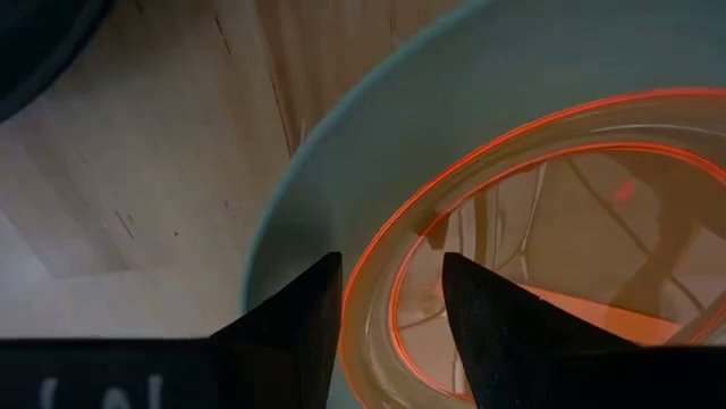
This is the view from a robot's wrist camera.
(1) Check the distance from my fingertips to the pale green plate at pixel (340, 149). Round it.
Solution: about 4 cm
